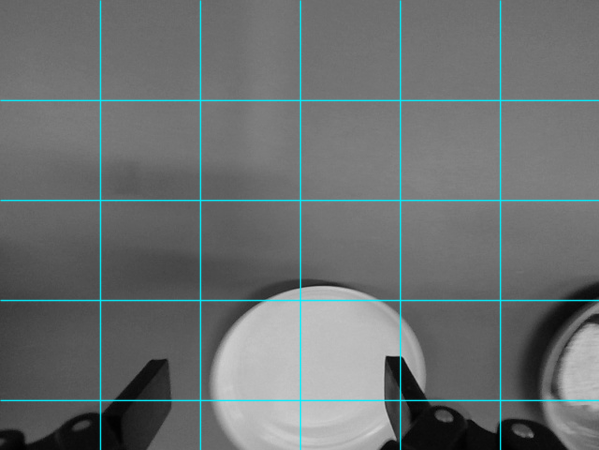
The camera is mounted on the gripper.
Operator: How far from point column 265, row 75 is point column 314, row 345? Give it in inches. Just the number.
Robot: 10.0
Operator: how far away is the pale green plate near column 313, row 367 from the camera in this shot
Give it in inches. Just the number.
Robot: 14.2
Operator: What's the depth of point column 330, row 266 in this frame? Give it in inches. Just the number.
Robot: 13.8
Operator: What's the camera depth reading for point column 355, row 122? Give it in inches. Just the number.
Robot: 12.9
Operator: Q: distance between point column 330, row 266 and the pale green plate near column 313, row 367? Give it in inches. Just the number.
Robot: 4.0
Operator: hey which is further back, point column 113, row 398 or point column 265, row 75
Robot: point column 113, row 398
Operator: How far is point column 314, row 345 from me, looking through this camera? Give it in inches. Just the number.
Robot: 14.0
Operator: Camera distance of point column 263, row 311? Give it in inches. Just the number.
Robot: 13.3
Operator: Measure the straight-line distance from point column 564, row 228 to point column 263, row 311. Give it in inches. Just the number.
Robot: 12.0
